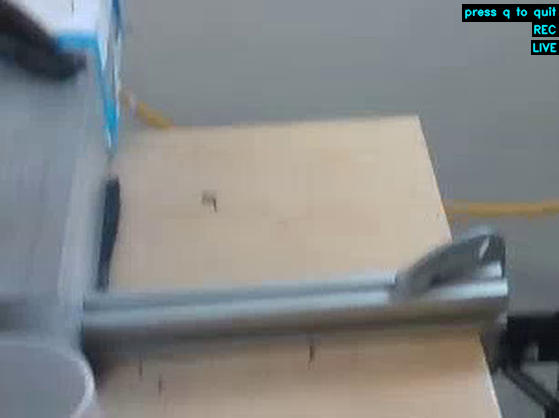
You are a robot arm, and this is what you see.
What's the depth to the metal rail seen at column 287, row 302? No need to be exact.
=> around 627 millimetres
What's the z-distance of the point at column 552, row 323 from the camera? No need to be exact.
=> around 1653 millimetres
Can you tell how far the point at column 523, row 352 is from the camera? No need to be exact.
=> around 1682 millimetres
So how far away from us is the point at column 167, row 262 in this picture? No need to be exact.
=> around 713 millimetres
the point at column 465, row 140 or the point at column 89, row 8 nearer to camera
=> the point at column 89, row 8
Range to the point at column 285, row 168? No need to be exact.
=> around 804 millimetres
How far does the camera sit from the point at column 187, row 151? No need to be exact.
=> around 829 millimetres
